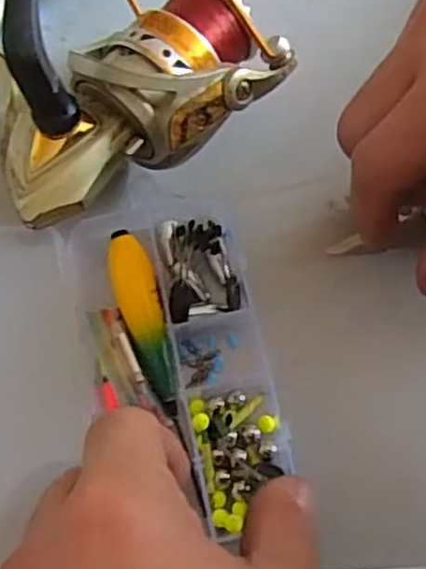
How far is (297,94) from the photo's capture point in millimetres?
319

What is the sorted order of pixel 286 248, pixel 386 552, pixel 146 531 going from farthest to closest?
pixel 286 248 → pixel 386 552 → pixel 146 531

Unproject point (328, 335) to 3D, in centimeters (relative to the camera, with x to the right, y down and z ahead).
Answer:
(4.6, 2.0, 28.6)

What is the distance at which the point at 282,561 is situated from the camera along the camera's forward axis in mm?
182

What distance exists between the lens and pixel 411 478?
10.64 inches

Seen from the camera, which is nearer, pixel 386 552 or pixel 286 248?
pixel 386 552

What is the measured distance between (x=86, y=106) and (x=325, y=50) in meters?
0.125

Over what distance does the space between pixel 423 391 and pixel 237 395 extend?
7.4 cm

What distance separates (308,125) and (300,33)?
0.170ft

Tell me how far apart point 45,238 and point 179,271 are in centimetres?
5.4

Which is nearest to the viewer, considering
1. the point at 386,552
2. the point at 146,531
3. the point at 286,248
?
the point at 146,531

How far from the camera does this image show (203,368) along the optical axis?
0.278m

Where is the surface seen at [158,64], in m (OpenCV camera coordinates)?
(-0.021, -0.083, 0.258)

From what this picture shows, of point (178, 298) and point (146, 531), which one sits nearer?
point (146, 531)

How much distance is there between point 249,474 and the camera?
0.856 ft

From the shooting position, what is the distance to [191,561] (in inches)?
6.14

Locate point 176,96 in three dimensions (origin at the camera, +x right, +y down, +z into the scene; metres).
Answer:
(-0.014, -0.070, 0.252)

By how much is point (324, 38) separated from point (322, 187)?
78 mm

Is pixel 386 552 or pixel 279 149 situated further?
pixel 279 149

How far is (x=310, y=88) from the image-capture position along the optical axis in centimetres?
31.7

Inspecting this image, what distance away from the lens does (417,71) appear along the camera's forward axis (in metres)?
0.207

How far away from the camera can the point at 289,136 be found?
1.009ft

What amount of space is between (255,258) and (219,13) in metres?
0.100
